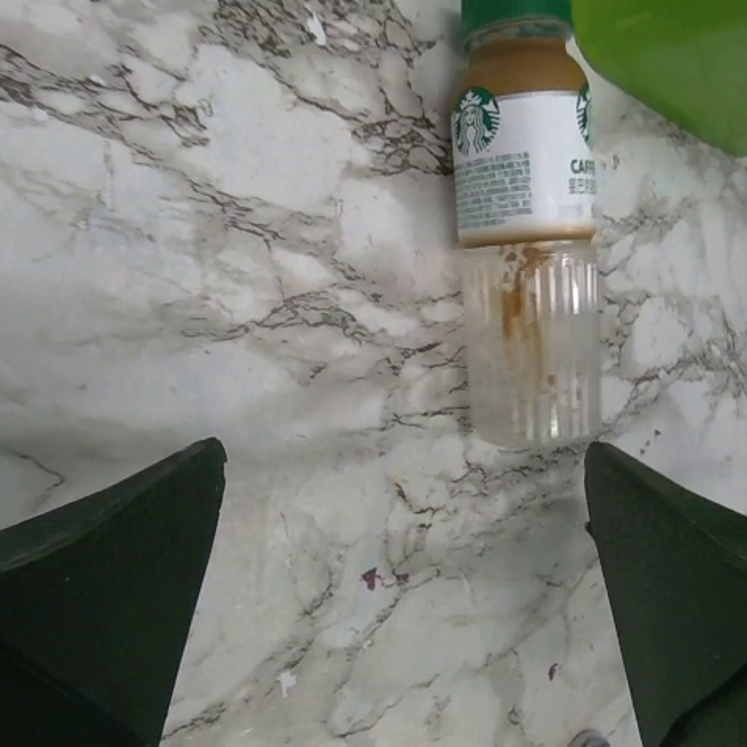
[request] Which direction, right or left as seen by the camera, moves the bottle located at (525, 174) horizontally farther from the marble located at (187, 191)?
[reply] right
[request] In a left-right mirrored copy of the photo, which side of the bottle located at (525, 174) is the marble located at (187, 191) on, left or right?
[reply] right
